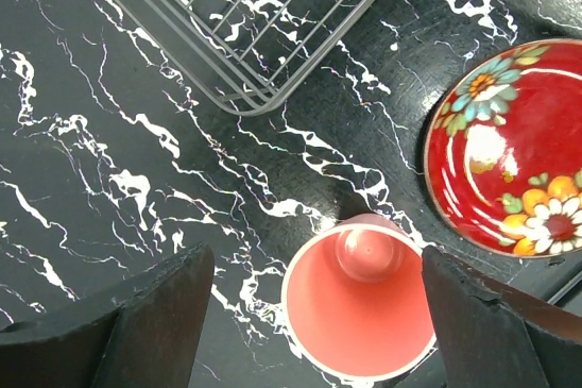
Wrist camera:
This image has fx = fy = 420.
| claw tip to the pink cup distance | 0.16m. |
